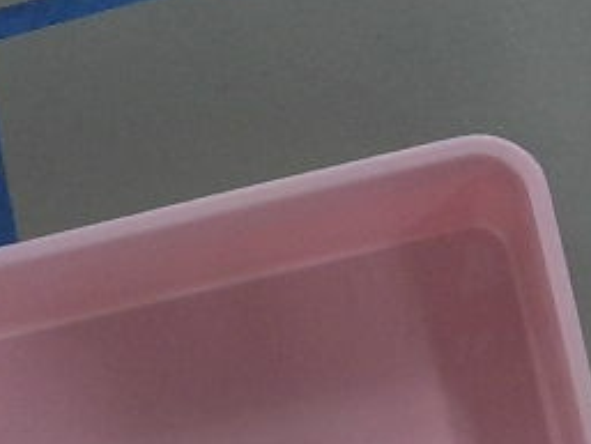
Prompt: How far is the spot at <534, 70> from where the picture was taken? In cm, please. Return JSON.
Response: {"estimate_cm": 32.1}

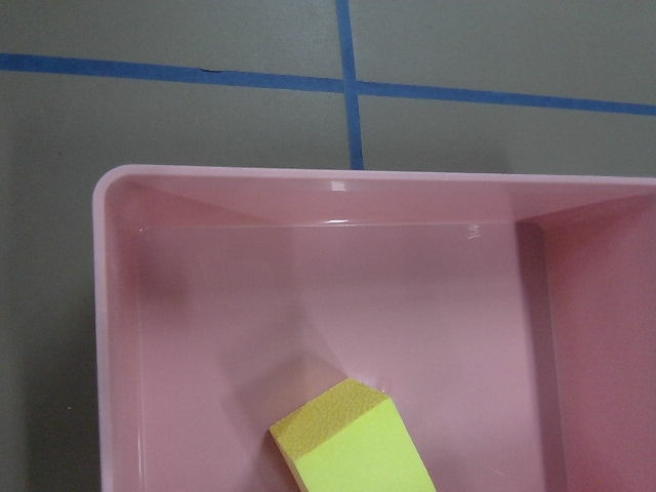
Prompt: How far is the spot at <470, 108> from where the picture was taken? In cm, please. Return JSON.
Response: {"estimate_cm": 37.2}

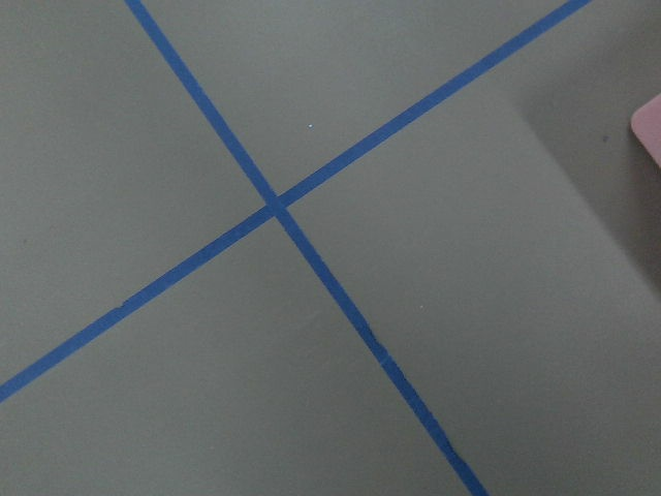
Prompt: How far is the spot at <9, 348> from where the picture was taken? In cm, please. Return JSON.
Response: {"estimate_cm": 33.8}

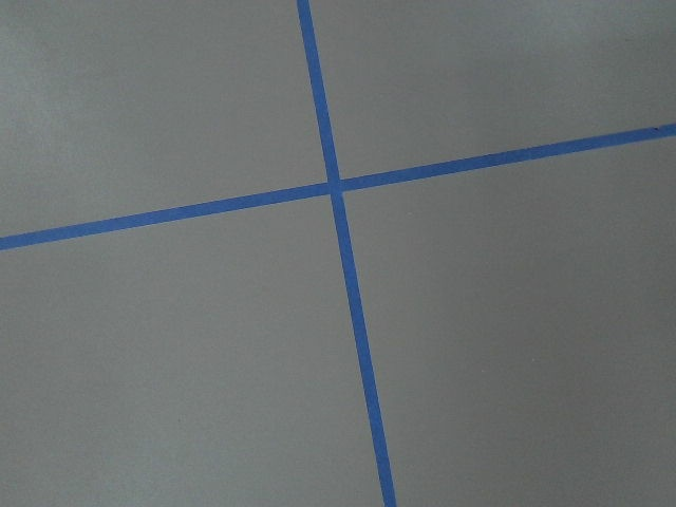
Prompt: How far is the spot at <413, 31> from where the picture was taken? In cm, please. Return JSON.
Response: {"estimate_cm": 40.0}

